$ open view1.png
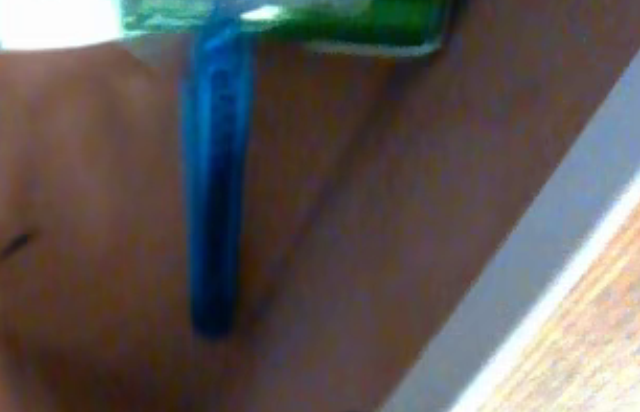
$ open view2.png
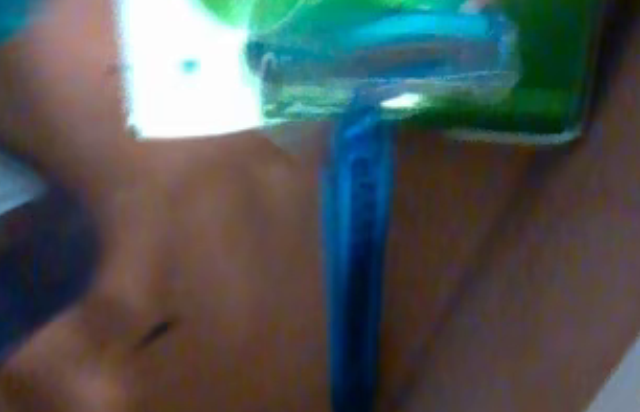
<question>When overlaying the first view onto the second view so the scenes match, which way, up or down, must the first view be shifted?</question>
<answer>down</answer>
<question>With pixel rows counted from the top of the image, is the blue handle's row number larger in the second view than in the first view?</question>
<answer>yes</answer>
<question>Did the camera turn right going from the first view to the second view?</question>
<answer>no</answer>
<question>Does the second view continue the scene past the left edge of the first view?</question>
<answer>yes</answer>
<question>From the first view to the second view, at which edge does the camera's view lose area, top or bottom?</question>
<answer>bottom</answer>
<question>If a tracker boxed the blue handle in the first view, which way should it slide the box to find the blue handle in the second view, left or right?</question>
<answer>right</answer>
